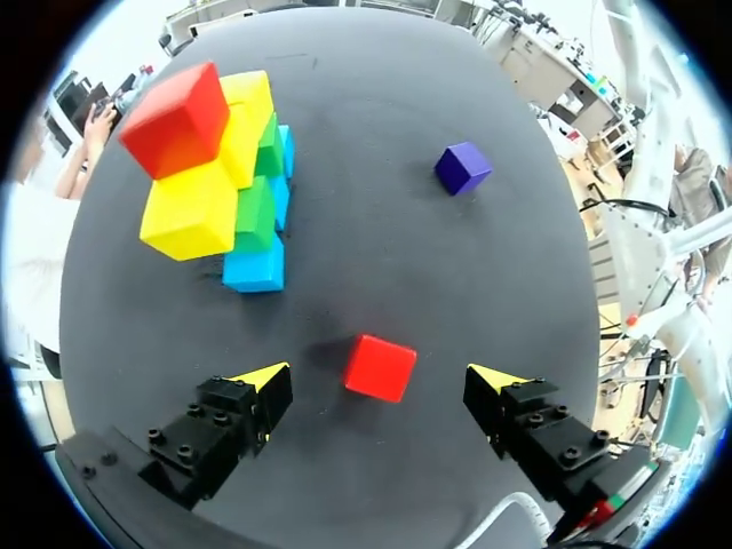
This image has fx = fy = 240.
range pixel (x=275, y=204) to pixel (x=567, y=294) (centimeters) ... 26.8
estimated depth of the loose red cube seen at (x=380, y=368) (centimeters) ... 11.9
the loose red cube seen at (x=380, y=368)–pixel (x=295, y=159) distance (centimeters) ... 16.4
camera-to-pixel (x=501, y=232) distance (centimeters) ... 18.7
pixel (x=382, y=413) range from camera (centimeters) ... 14.1
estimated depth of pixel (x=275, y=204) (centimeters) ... 12.2
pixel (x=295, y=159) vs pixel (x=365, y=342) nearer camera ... pixel (x=365, y=342)
